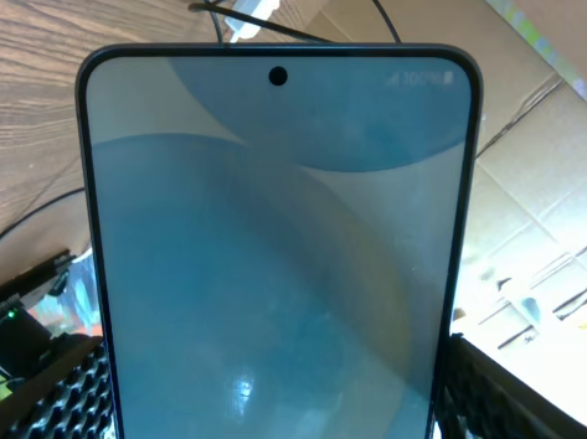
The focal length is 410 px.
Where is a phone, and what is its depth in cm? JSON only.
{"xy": [278, 155], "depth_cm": 7.8}
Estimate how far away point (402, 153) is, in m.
0.077
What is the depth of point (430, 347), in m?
0.089
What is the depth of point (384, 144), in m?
0.077
